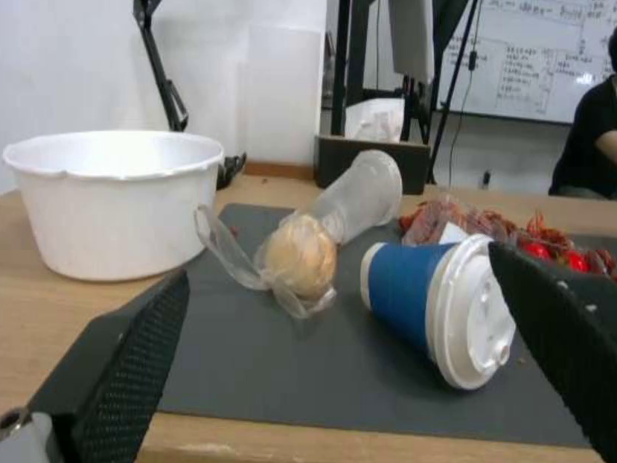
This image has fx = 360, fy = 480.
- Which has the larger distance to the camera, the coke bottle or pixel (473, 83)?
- I'd need a view that shows the coke bottle, and this one doesn't.
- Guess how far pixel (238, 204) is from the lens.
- 615 millimeters.
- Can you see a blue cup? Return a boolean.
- True
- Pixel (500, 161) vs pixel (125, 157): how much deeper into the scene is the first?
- 2295 millimeters.
